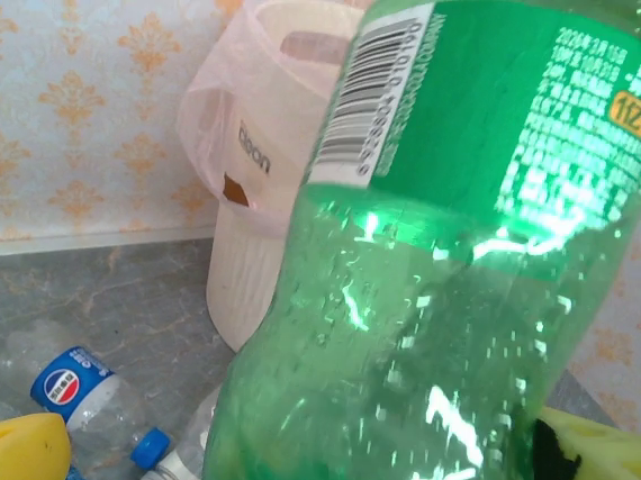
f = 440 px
**To bring the blue cap seen at [150, 450] into the middle of the view after focusing on the green bottle seen at [465, 218], should I tell the operator to pan left or right?**
left

**Splitting the picture with one vertical line so the blue cap seen at [150, 450] and the green bottle seen at [465, 218] land on different sides, which side gets the blue cap seen at [150, 450]: right or left?**
left

**Would it be correct to say the green bottle seen at [465, 218] sits farther from the lens than the blue cap seen at [150, 450]?**
no

**Were the two exactly the same model, which would appear bigger in this gripper's view, the blue cap seen at [150, 450] or the green bottle seen at [465, 218]?**
the green bottle

